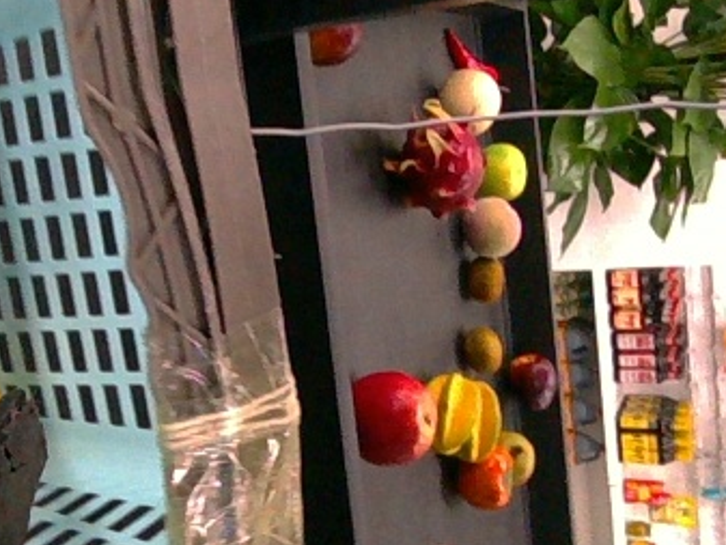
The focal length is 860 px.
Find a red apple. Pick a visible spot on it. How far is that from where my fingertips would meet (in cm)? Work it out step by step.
Where the fingertips would meet: pixel (388, 419), depth ≈ 10.2 cm
Red apple: pixel (395, 408), depth ≈ 86.3 cm
Forward = object depth − fingertip depth = 86.3 − 10.2 = 76.1 cm
Right of the fingertips ≈ 8.4 cm
Down from the fingertips ≈ 12.7 cm
Total distance = √(forward² + right² + down²) = √(76.1² + 8.4² + 12.7²) = 77.6 cm
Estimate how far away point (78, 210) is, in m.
0.386
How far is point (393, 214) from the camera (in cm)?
98.1
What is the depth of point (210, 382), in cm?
14.7
